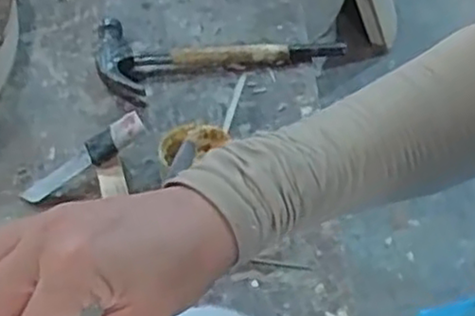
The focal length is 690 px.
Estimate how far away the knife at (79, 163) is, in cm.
55.7
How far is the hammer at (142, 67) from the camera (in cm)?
66.3
